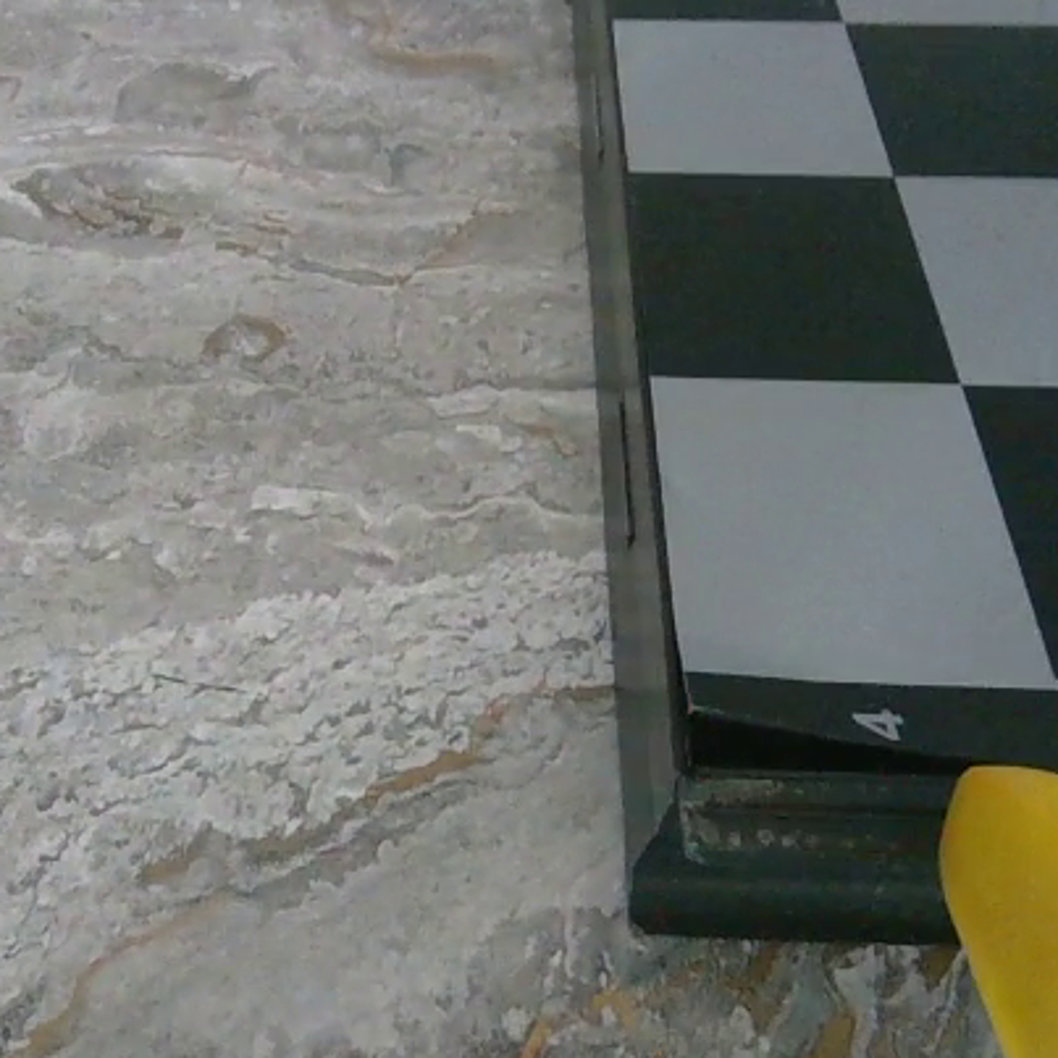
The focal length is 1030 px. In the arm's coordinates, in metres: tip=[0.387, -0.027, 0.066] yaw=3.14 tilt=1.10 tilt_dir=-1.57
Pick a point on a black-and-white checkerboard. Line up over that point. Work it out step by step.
Black-and-white checkerboard: at (941, 59)
Spot straight below the gripper: (448, 947)
Gap right in the image ≈ 0.088 m
Gap up in the image ≈ 0.124 m
Image right, in the arm's axes = (cos(yaw), sin(yaw)) = (cos(3.14), sin(3.14)) = (-1.000, 0.002)
Image up, in the arm's axes = (-sin(yaw), cos(yaw)) = (-0.002, -1.000)
Move = gap right * image right + gap up * image up = 0.088 * (-1.000, 0.002) + 0.124 * (-0.002, -1.000) = (-0.088, -0.124) m
Target = tip + move = (0.387, -0.027) + (-0.088, -0.124) = (0.299, -0.151) m
Distance to move = sqrt((-0.088)^2 + (-0.124)^2) = 0.152 m
Lined up already (within 0.02 m)? 0.152 >= 0.02, so no
